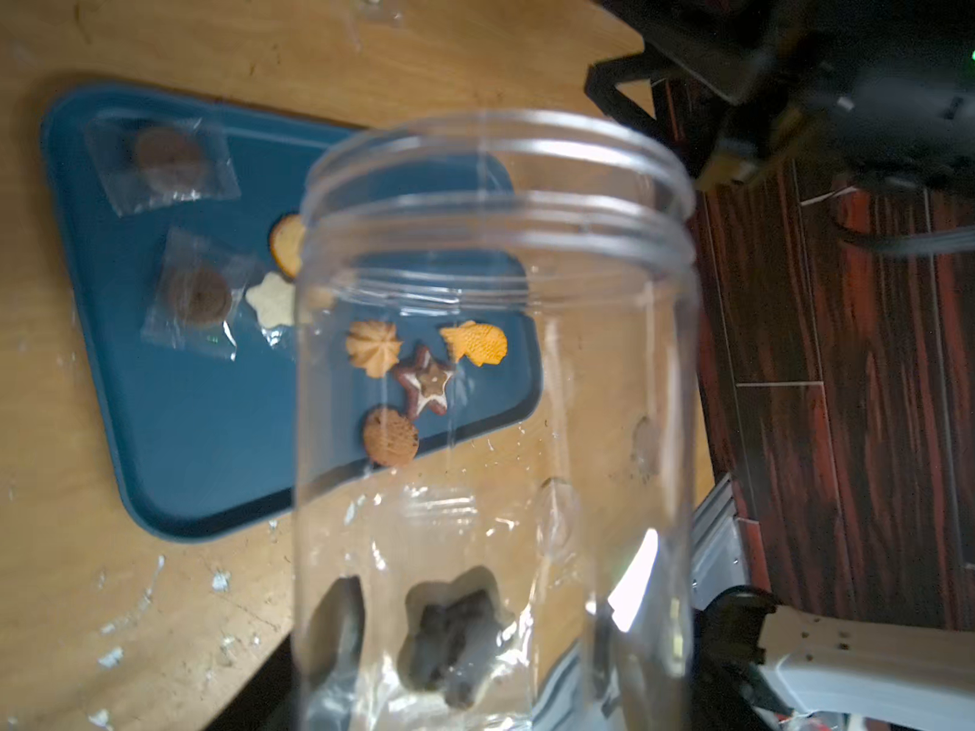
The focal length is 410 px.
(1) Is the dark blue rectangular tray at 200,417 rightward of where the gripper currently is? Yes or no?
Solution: no
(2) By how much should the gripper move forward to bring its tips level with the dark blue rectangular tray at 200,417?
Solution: 130 millimeters
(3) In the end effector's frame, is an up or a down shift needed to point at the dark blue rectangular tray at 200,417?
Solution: down
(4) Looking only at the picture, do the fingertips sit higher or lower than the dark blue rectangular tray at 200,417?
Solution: lower
